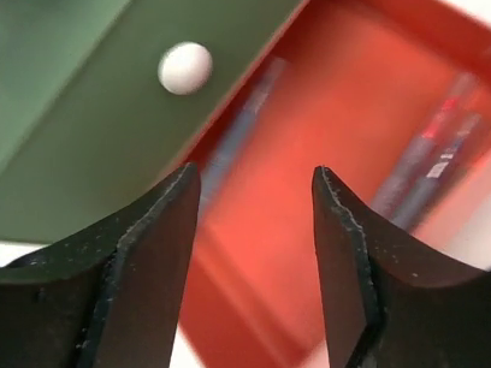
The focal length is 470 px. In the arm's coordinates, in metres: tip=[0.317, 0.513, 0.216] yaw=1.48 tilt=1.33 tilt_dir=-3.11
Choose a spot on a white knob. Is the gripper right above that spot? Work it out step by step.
White knob: at (184, 70)
Where the gripper would land: (396, 257)
Offset right in the picture: about -0.029 m
Offset up in the picture: about 0.047 m
Picture right, in the arm's axes = (cos(yaw), sin(yaw)) = (cos(1.48), sin(1.48)) = (0.091, 0.996)
Picture up, in the arm's axes = (-sin(yaw), cos(yaw)) = (-0.996, 0.091)
Move = offset right * picture right + offset up * picture up = -0.029 * (0.091, 0.996) + 0.047 * (-0.996, 0.091) = (-0.049, -0.025) m
Goal = tip + move = (0.317, 0.513) + (-0.049, -0.025) = (0.268, 0.488) m
Length of the move = sqrt((-0.049)^2 + (-0.025)^2) = 0.055 m
Lined up (within 0.02 m)? 0.055 >= 0.02, so no
